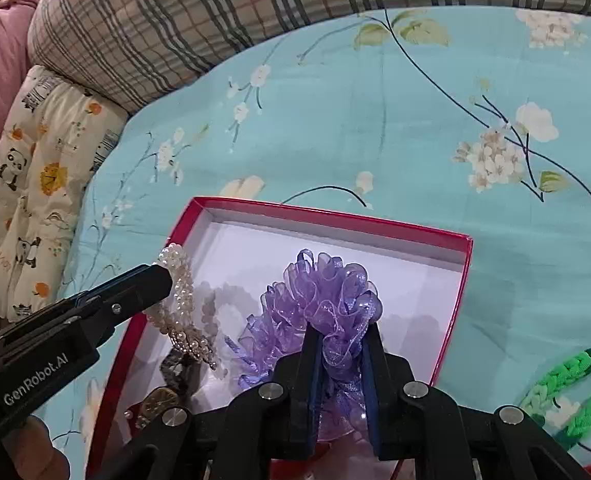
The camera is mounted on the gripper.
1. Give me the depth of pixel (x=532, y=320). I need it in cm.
12.4 cm
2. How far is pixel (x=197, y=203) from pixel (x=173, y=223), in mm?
52 mm
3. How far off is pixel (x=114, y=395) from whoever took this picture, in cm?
20.4 cm
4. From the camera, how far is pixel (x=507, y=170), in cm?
15.5 cm
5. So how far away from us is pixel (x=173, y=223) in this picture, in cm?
28.6 cm
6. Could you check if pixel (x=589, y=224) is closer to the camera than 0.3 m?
Yes
